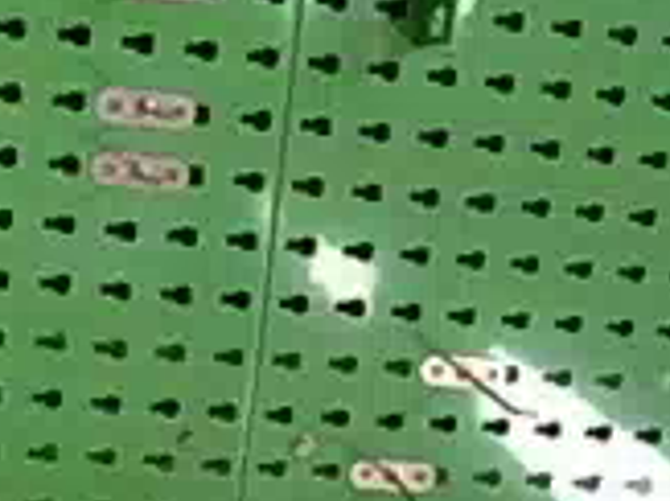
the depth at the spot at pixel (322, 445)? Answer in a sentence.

Measured from the camera, the spot at pixel (322, 445) is 31.8 inches away.

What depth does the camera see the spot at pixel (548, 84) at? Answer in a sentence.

The distance from the camera to the spot at pixel (548, 84) comes out to 31.3 inches.

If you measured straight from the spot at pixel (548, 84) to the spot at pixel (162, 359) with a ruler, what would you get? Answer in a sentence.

The actual distance between the spot at pixel (548, 84) and the spot at pixel (162, 359) is close to 15.9 inches.

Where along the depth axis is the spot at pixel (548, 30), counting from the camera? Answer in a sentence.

The spot at pixel (548, 30) is at a depth of 30.9 inches.

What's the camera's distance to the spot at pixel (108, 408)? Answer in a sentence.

Judging by eye, the spot at pixel (108, 408) is 29.8 inches from the camera.

